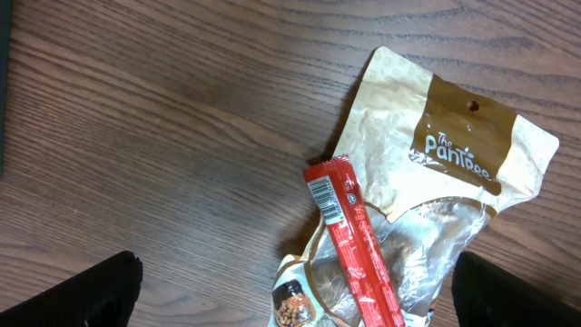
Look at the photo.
### Is the beige snack pouch less than 10 cm from where the fingers end? (yes/no)
No

### Relative to the hand, does the red stick pack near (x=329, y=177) fall on the left or right?
Right

### Along the line the hand is pointing, how far ahead of the fingertips does the red stick pack lie?
10.6 cm

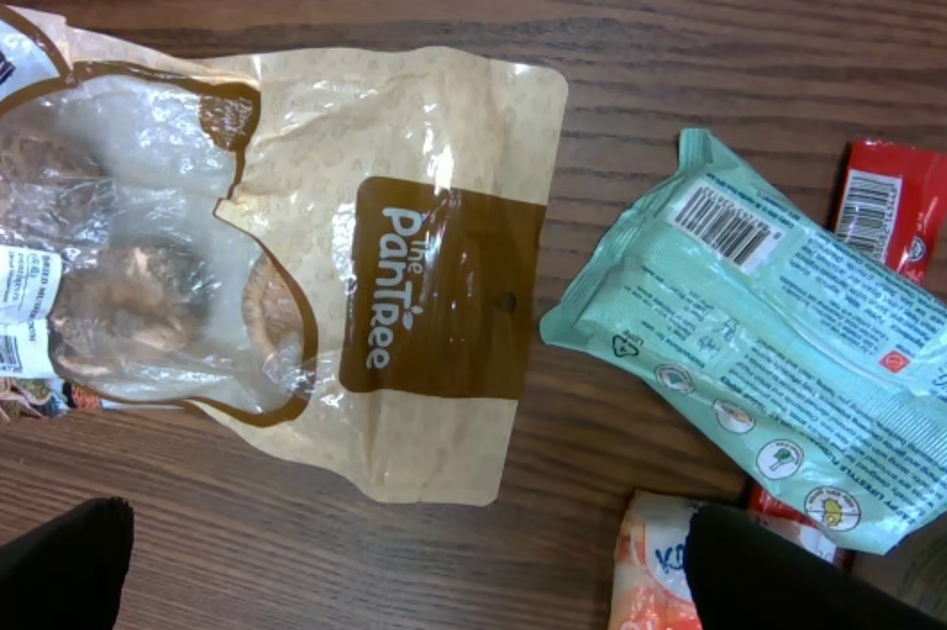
### Is the red wrapper near (x=903, y=179) less than 10 cm from where the fingers end? (yes/no)
No

### Relative to the hand, does the teal packet fall on the left or right?
Right

### Along the line the hand is pointing, how far ahead of the fingertips does the teal packet lie?
7.6 cm

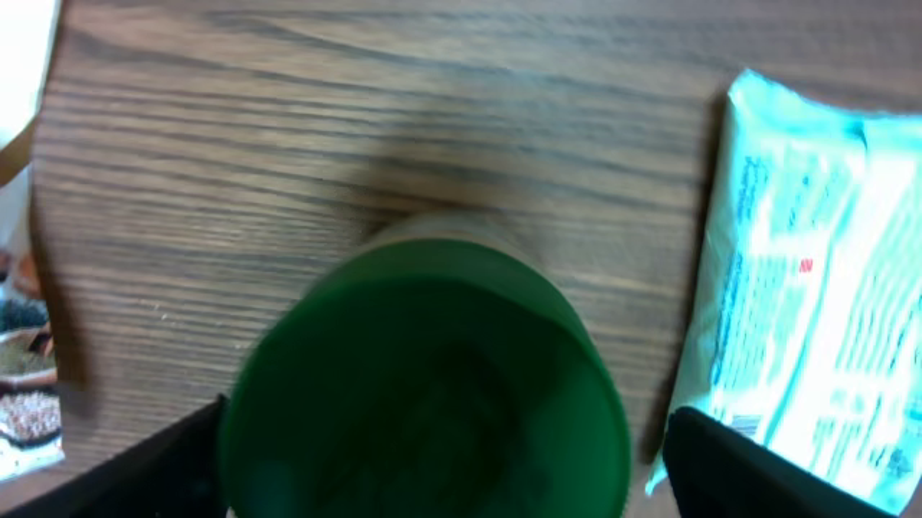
### Is the green-lidded jar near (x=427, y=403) less than 8.3 cm from where the fingers end? (yes/no)
Yes

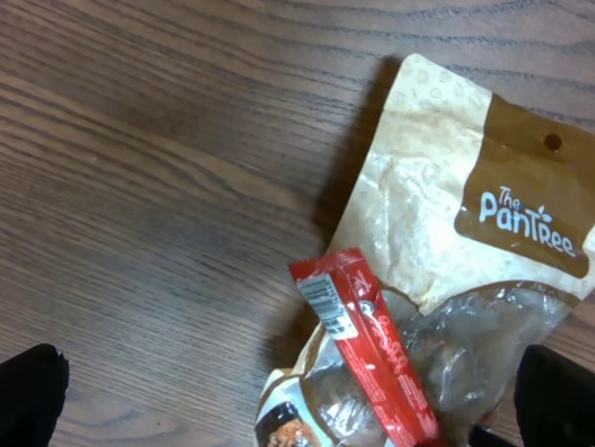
### Is the red stick pack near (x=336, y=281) less than 4.5 cm from where the fingers end? (yes/no)
No

